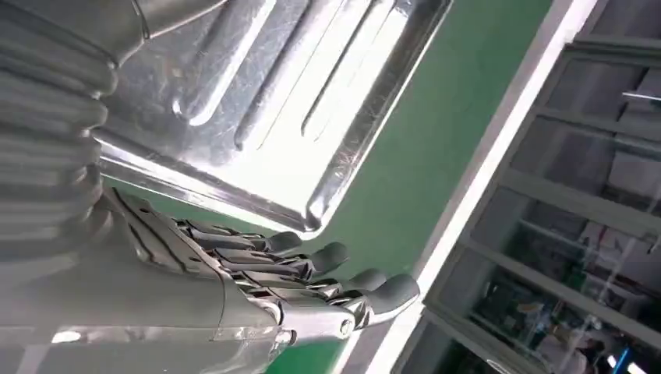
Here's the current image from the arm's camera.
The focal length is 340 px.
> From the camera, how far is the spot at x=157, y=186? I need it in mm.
The spot at x=157, y=186 sits 182 mm from the camera.
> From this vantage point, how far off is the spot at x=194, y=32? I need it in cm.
From the lens, the spot at x=194, y=32 is about 17.7 cm away.
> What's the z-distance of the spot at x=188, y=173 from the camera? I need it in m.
In camera coordinates, the spot at x=188, y=173 has a depth of 0.199 m.
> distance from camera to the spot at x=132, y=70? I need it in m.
Looking through the camera, the spot at x=132, y=70 is about 0.165 m away.
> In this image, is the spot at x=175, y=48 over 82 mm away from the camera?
Yes
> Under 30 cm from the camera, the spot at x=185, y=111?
Yes
